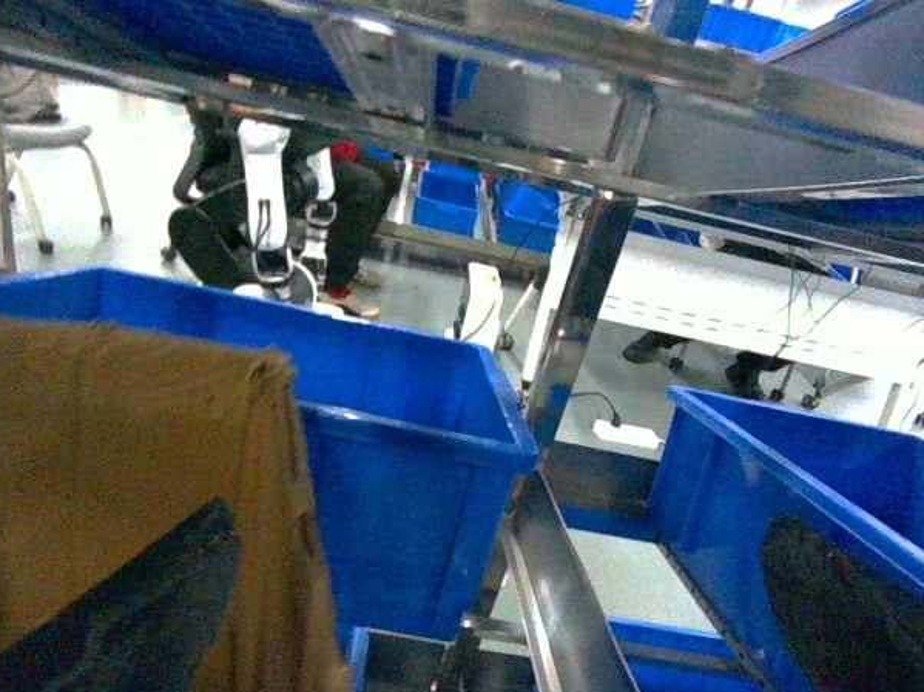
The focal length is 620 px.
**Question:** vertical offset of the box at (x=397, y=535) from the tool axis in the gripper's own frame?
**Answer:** Down by 254 millimeters

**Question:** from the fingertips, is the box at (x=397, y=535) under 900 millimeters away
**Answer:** Yes

